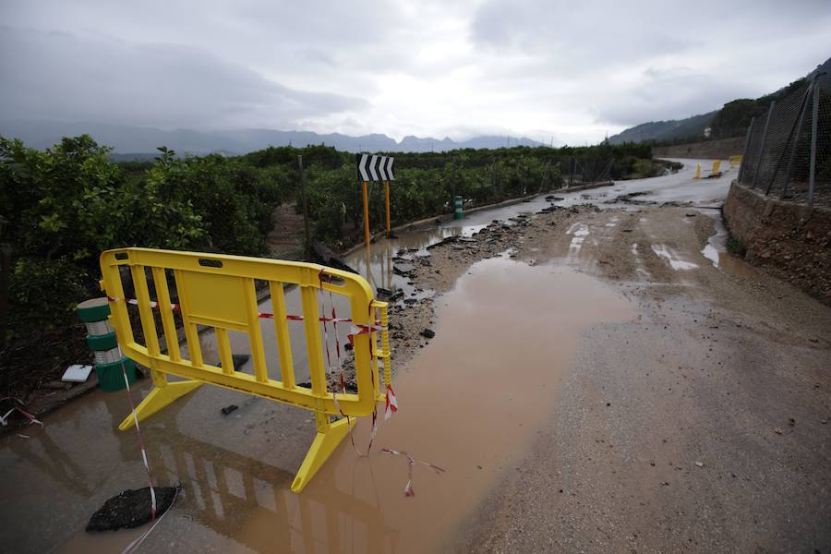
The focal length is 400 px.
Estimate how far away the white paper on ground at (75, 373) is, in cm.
390.0
